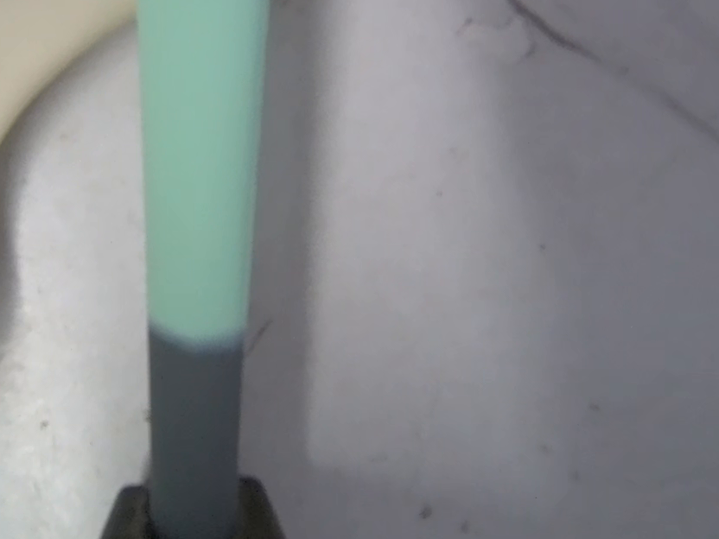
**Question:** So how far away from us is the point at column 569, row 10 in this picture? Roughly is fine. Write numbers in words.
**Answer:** four inches

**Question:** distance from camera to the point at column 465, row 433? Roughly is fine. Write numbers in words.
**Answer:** four inches

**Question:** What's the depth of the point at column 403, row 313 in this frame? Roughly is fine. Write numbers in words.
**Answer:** four inches

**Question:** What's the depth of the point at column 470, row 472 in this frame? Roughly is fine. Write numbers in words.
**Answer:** four inches

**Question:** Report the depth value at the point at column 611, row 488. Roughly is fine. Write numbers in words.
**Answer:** four inches

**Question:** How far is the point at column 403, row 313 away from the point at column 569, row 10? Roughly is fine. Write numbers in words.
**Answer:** two inches

